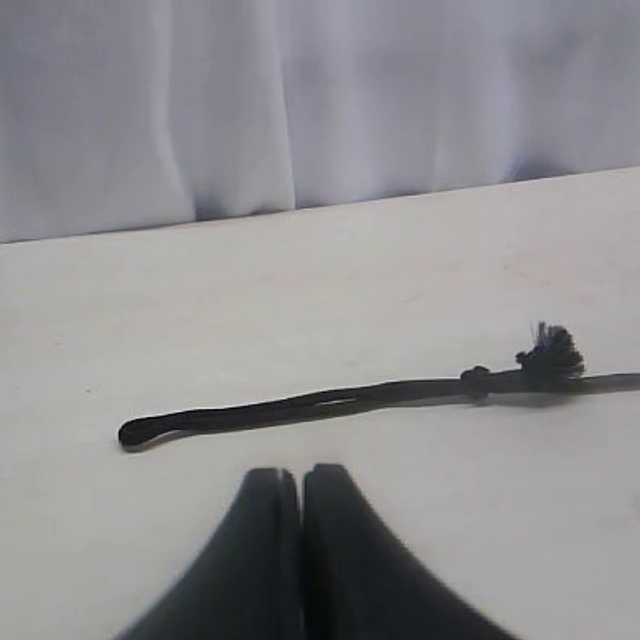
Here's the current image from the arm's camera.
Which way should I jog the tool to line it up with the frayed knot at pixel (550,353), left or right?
right

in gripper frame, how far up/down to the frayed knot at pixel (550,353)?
9.0 cm down

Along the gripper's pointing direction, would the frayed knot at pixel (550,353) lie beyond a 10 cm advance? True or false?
true

